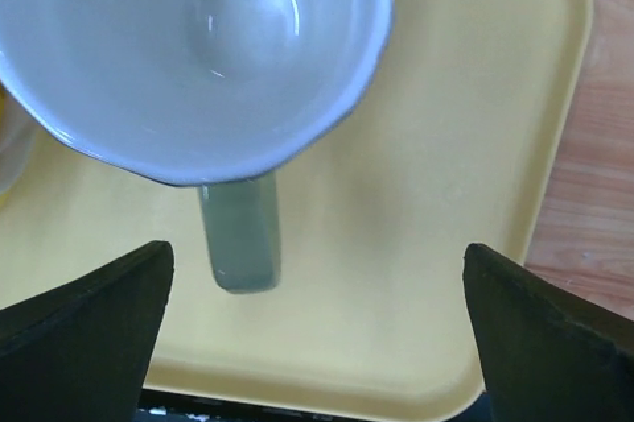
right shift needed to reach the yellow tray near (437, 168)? yes
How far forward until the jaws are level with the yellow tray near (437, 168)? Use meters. Still 0.072 m.
